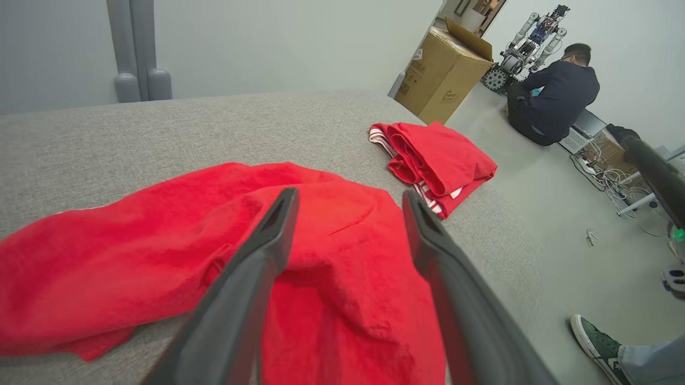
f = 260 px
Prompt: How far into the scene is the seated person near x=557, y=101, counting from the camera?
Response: approximately 155.9 cm

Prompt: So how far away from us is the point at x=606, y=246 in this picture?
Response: approximately 119.1 cm

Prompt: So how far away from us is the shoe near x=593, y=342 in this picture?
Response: approximately 66.9 cm

